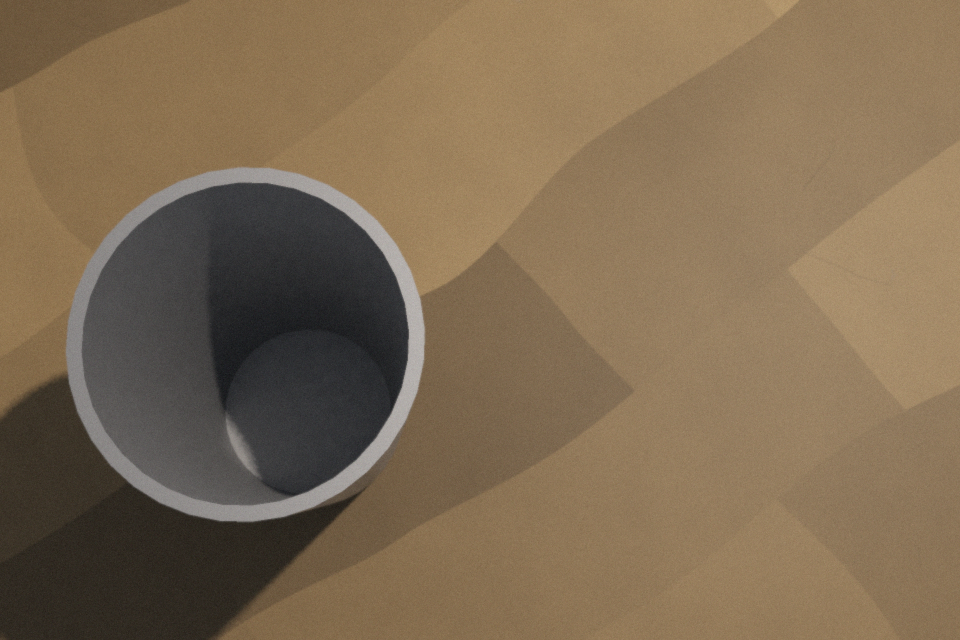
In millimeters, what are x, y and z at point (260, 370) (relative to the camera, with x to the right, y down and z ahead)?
(-56, 13, 427)

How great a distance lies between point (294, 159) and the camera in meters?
0.441

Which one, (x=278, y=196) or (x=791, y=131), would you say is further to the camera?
(x=791, y=131)

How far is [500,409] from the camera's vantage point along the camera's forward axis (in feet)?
1.408

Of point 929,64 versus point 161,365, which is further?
point 929,64

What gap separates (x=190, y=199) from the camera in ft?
1.076

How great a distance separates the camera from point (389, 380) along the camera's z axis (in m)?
0.413

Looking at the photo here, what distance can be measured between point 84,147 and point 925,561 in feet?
0.793

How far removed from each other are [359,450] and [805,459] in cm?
11.3

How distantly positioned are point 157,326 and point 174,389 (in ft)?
0.077

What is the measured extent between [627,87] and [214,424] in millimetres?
140

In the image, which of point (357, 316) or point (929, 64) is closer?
point (357, 316)

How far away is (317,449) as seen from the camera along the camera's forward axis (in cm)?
42.4

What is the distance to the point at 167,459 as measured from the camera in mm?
348

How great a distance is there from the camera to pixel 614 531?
42.3 centimetres

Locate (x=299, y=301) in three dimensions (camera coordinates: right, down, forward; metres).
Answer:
(-0.044, -0.004, 0.404)

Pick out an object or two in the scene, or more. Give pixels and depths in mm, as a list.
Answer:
- cup [246, 345]: 421 mm

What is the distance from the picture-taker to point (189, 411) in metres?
0.391
